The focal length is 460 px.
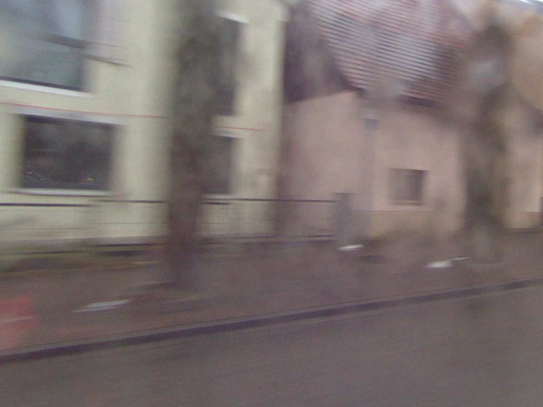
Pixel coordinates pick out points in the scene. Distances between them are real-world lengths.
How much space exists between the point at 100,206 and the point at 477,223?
283 inches

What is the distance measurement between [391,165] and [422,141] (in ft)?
3.70

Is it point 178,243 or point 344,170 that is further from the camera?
point 344,170

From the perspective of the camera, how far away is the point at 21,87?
898 centimetres

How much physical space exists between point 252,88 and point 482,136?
593cm

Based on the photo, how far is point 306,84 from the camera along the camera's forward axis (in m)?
12.4

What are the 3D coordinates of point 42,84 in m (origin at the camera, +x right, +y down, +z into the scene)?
(-4.23, -2.15, 9.17)

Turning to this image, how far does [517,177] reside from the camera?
13130 millimetres

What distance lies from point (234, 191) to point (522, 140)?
880 centimetres

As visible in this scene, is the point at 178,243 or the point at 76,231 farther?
the point at 76,231

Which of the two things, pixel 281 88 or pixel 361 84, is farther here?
pixel 281 88

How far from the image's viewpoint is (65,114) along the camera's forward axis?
9341 mm

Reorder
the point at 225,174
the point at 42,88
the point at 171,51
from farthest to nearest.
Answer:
the point at 225,174 → the point at 42,88 → the point at 171,51

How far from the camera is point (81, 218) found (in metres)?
9.64

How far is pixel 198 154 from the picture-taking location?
537cm

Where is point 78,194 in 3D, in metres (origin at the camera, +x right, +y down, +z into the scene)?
(-3.71, -0.19, 9.59)

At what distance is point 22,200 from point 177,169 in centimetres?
517

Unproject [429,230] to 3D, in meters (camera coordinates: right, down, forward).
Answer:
(3.95, 0.65, 11.21)

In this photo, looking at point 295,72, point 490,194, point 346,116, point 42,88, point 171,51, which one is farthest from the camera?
point 295,72

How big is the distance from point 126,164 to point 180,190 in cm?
501

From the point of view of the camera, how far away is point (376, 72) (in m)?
9.32

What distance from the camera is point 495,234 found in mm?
7238

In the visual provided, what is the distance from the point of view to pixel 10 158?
903 centimetres
